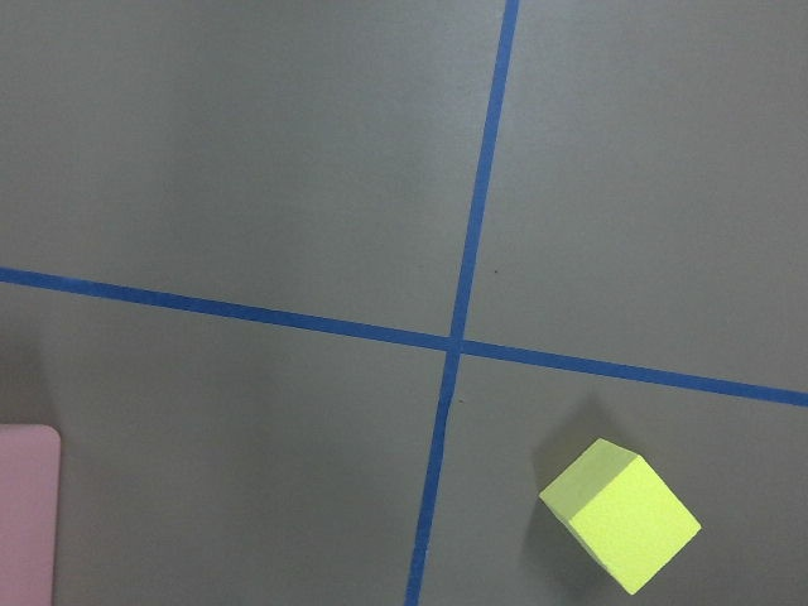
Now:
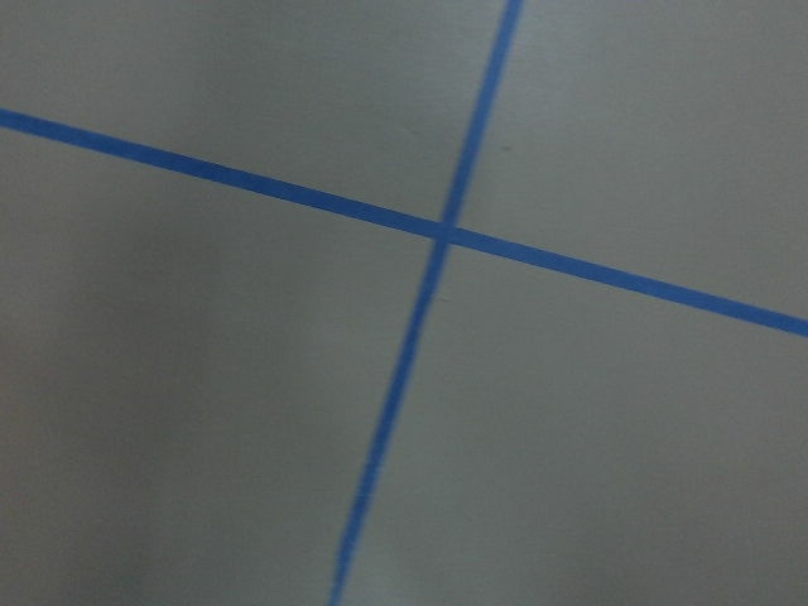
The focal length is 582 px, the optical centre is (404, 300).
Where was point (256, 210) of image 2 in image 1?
[298, 344]
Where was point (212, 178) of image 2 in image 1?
[261, 323]
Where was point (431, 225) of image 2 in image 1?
[441, 340]
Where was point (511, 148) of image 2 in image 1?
[500, 270]
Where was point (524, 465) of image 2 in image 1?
[544, 535]
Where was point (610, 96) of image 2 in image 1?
[574, 220]
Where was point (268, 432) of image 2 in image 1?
[324, 530]
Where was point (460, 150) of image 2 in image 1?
[458, 277]
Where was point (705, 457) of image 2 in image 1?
hidden
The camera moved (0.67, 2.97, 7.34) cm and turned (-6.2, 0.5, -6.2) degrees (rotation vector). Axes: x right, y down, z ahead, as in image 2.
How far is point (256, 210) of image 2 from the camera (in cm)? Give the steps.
Match in image 1: (298, 344)
Lens distortion: small
Without the rotation = (298, 344) rotated by (6.2, -0.5, 6.2) degrees = (292, 269)
Parallax in y = 269 - 210 = 59 px
Pixels from centre = 269 - 300 = -31 px
Depth = (focal length · move down - pixels from centre · move ahead) / parallax = (582 · 2.97 - (-31) · 7.34) / 59 = (1728.54 - (-227.54)) / 59 = 1956.08 / 59 = 33.2 cm
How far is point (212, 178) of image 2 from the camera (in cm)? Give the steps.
Match in image 1: (261, 323)
Lens distortion: small
Without the rotation = (261, 323) rotated by (6.2, -0.5, 6.2) degrees = (257, 244)
Parallax in y = 244 - 178 = 66 px
Pixels from centre = 244 - 300 = -56 px
Depth = (focal length · move down - pixels from centre · move ahead) / parallax = (582 · 2.97 - (-56) · 7.34) / 66 = (1728.54 - (-411.04)) / 66 = 2139.58 / 66 = 32.4 cm
